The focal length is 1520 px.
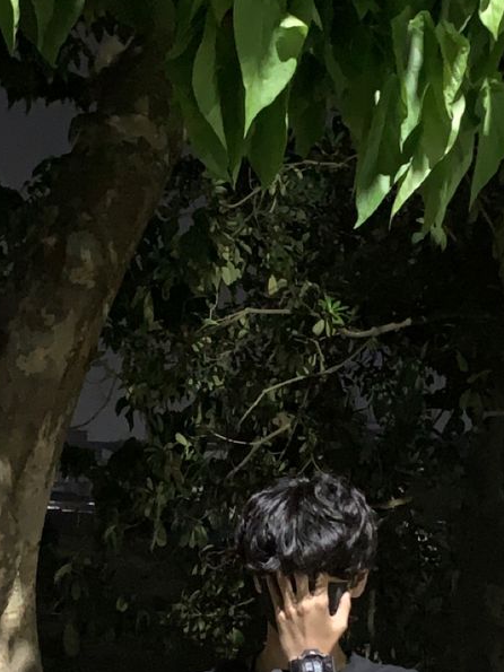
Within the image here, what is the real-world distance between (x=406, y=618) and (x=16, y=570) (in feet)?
5.55

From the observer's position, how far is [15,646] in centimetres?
283

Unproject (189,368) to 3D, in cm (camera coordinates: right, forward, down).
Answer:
(-15, 370, 8)

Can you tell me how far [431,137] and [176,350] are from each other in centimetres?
249

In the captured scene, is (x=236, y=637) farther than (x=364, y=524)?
Yes

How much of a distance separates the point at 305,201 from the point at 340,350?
0.40 m

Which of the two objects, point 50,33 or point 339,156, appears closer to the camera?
point 50,33

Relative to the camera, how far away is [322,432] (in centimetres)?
393

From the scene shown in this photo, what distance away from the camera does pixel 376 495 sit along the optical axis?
12.8 feet

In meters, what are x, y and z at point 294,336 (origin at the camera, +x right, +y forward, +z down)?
(0.11, 3.79, 0.00)

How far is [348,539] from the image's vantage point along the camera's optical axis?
132 centimetres

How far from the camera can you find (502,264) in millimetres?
3415

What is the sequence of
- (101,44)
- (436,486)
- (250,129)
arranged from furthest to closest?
(436,486) > (101,44) > (250,129)

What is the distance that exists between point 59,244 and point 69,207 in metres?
0.09

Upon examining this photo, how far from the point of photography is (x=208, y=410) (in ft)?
12.5

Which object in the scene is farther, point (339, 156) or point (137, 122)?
point (339, 156)

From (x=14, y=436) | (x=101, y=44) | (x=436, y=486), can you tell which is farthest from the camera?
(x=436, y=486)

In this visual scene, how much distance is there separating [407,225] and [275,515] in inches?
108

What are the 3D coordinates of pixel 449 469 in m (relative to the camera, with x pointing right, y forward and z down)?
(0.54, 4.14, 0.36)

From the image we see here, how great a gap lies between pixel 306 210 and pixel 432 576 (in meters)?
1.06

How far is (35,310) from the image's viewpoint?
2714mm

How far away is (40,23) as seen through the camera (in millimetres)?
1241

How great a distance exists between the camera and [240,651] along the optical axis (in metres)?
3.81
